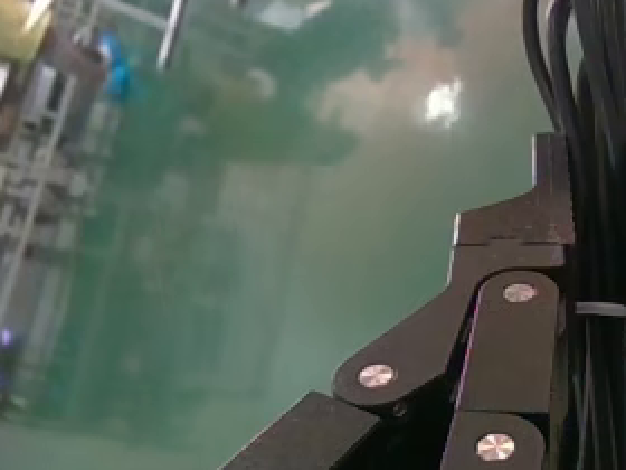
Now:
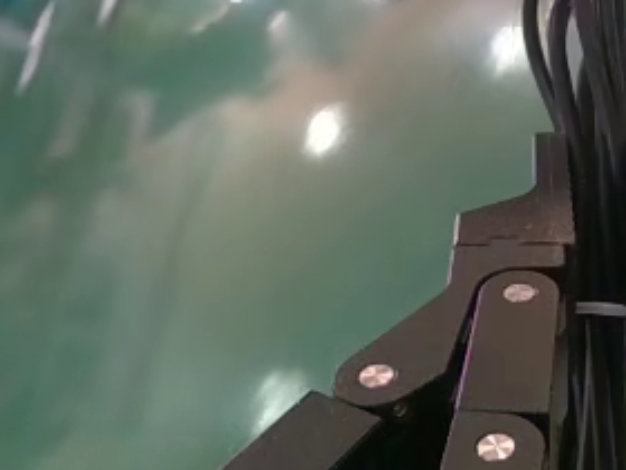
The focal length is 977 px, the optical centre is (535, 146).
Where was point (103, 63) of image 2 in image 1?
[233, 42]
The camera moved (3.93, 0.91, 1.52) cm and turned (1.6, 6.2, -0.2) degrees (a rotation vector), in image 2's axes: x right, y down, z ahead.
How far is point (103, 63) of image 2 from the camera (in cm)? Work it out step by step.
Match in image 1: (233, 42)
Lens distortion: small
Without the rotation = (233, 42) rotated by (-1.6, -6.2, 0.2) degrees = (114, 65)
Shift in x = 114 − 103 = 11 px
Pixels from centre = 114 − 535 = -421 px
Depth = (focal length × move right − pixels from centre × move ahead) / shift = (977 × 3.93 − (-421) × 1.52) / 11 = (3839.61 − (-639.92)) / 11 = 4479.53 / 11 = 407.2 cm
